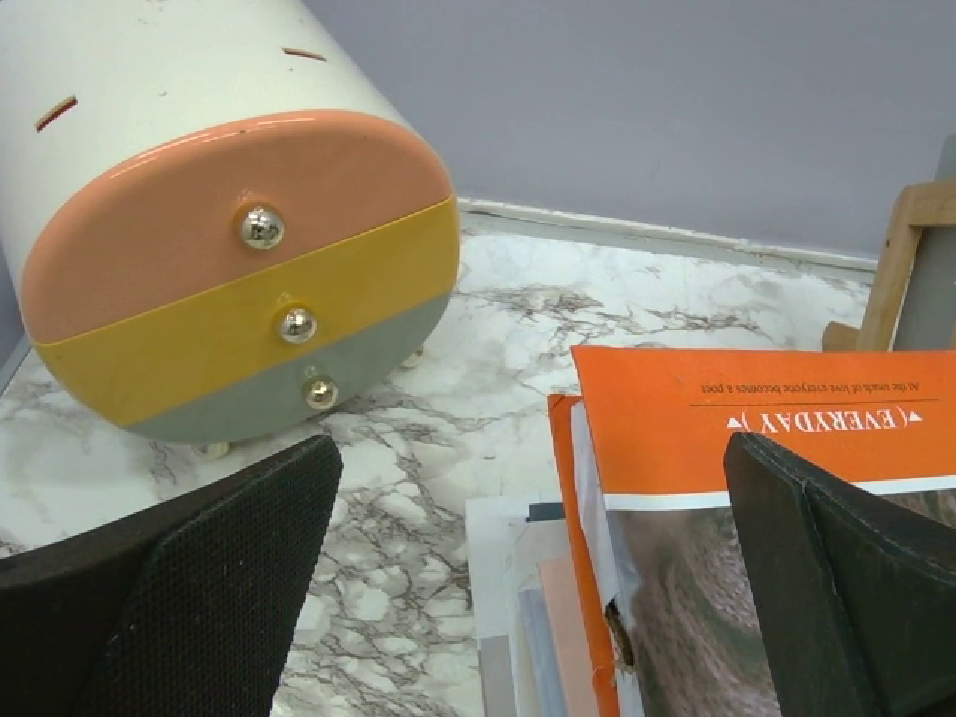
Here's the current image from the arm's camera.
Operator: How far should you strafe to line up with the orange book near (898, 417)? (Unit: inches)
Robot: 5.0 in to the right.
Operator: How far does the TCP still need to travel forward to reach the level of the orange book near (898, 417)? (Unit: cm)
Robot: 5.1 cm.
